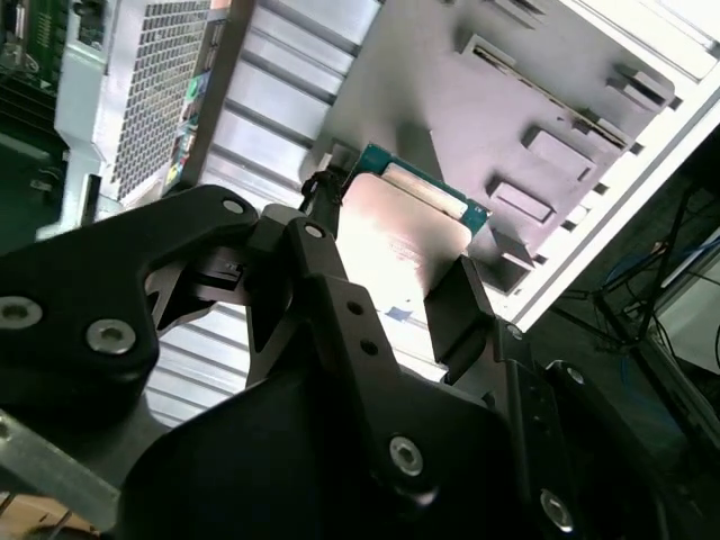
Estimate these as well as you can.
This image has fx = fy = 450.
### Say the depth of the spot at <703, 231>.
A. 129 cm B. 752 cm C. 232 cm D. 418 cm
A

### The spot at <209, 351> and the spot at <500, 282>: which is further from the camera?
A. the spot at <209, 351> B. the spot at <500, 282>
A

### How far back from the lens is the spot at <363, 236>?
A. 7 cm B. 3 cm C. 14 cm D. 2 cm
C

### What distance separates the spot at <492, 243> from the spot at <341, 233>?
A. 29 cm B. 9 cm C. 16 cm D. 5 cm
A

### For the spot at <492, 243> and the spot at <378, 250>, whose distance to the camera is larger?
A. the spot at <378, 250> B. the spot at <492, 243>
B

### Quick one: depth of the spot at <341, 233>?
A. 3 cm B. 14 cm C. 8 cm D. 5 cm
B

